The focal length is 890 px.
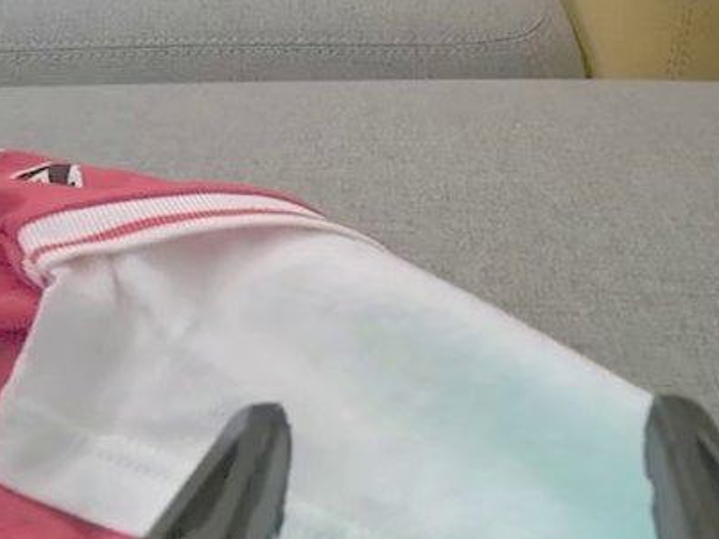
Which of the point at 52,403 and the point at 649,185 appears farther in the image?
the point at 649,185

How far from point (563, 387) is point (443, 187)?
135 millimetres

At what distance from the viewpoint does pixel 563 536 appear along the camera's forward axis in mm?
155

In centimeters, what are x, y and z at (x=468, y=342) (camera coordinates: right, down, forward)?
(2.2, 1.5, 17.2)

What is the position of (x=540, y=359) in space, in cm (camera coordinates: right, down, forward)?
(3.5, 1.7, 16.6)

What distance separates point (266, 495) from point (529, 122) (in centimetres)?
27.0

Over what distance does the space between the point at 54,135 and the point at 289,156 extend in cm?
9.1

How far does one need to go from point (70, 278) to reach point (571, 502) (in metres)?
0.108

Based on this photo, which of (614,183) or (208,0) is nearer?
(614,183)

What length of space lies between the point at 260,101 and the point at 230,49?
0.718 feet

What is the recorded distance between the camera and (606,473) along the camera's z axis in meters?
0.154

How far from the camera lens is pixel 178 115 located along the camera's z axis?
1.181ft

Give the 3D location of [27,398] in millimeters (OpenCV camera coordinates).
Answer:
(-63, 25, 176)

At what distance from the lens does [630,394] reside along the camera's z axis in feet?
0.517

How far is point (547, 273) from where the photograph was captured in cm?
24.2

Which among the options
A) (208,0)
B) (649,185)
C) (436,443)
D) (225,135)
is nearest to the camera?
(436,443)

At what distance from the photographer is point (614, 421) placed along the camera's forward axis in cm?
15.6

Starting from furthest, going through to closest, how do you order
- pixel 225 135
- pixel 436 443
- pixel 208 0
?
pixel 208 0
pixel 225 135
pixel 436 443

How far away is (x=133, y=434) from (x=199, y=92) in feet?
0.786

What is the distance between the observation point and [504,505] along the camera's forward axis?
16.0cm

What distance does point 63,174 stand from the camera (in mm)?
256

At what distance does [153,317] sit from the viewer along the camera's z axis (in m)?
0.183
